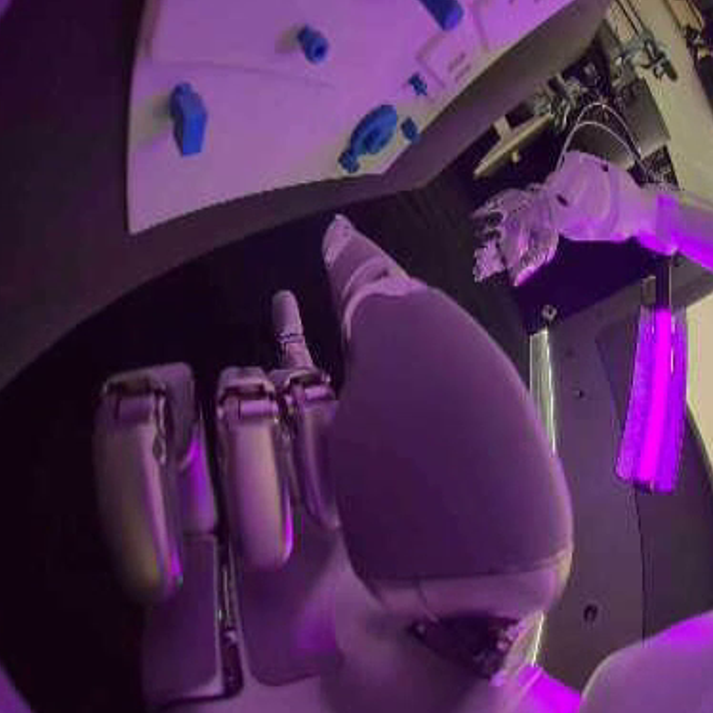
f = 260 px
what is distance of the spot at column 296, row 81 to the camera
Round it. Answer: 13 cm
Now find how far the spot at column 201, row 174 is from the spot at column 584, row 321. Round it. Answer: 302 cm
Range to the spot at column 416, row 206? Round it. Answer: 141 cm
